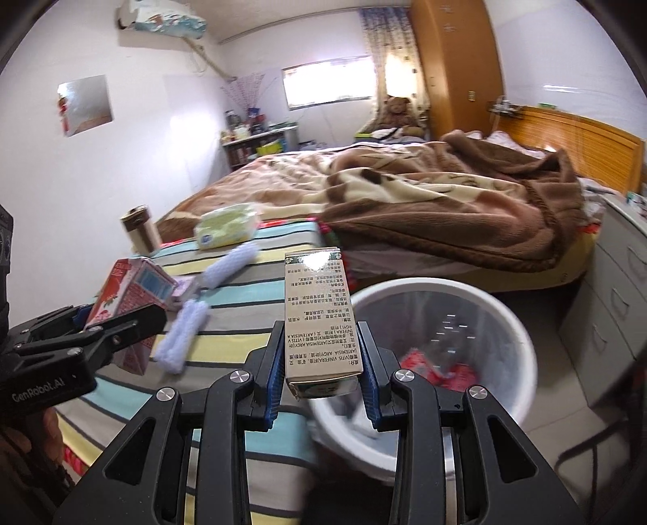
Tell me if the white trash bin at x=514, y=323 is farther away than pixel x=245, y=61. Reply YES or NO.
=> NO
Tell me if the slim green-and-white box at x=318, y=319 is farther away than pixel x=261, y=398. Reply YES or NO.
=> YES
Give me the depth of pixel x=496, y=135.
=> The depth is 1172 millimetres.
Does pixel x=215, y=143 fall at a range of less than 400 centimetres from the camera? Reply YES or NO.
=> YES
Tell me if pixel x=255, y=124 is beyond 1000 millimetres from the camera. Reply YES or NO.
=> YES
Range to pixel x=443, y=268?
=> Its depth is about 531 millimetres.
